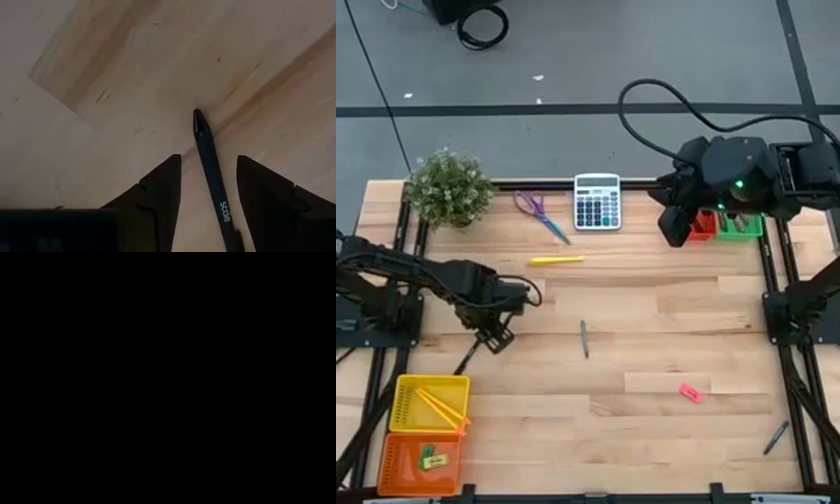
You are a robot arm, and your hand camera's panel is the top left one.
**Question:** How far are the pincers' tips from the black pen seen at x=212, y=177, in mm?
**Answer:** Distance from the claw tips to the black pen seen at x=212, y=177 is estimated at 35 millimeters.

